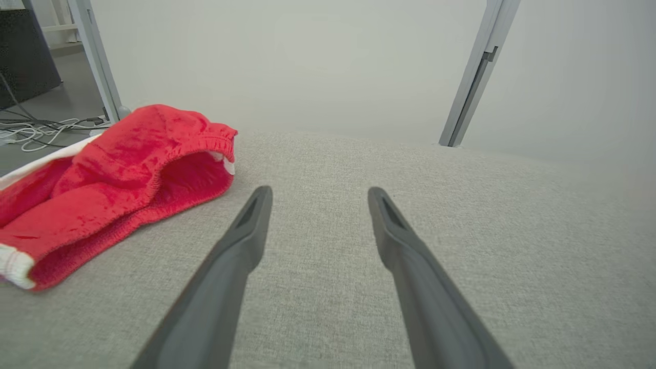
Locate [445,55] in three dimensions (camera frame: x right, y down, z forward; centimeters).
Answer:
(27.8, -28.9, 59.3)

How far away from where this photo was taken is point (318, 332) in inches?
6.34

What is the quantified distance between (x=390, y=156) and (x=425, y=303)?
1.031 ft

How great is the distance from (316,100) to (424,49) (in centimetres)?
28.9

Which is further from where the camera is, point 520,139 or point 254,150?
point 520,139

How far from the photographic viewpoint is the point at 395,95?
651 millimetres

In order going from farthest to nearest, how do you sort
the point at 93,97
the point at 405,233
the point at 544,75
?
the point at 93,97, the point at 544,75, the point at 405,233

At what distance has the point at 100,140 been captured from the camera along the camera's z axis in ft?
0.763

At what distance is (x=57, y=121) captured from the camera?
111.9cm

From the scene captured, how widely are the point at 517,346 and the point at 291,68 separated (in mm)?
655

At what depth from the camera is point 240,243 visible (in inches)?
2.95

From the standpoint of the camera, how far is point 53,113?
1170mm

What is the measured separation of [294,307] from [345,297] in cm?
3.6

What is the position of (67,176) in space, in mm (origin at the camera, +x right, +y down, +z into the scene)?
(-255, -1, 235)

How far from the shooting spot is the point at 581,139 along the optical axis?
0.655 meters

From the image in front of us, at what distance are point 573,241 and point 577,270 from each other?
0.136 feet

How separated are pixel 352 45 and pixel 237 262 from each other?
0.633m

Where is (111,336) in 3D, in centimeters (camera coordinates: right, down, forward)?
(-13.7, 10.1, 15.1)

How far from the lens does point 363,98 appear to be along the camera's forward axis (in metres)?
0.664

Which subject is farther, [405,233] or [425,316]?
[405,233]

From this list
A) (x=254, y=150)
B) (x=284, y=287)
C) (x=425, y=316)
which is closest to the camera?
(x=425, y=316)

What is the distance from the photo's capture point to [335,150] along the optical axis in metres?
0.365

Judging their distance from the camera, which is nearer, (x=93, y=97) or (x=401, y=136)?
(x=401, y=136)
